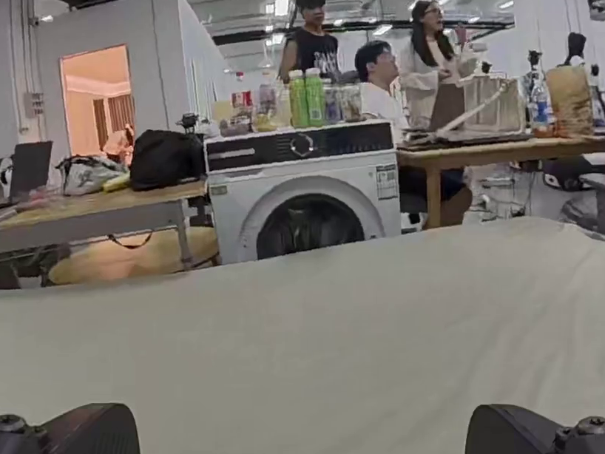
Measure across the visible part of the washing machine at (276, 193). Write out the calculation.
Actual size ≈ 57.5 cm
Edges: (211, 201), (397, 180)
Size in the image = √((397 - 211)² + (201 - 180)²) = 187 px
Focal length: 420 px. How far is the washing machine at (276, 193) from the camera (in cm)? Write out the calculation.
Depth = focal length · actual size / size in the image = 420 · 57.5 / 187 = 129.1 cm
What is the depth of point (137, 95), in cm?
571.6
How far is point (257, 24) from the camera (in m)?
7.69
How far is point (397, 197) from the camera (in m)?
1.30
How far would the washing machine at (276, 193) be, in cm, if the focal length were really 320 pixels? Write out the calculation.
Depth = focal length · actual size / size in the image = 320 · 57.5 / 187 = 98.4 cm
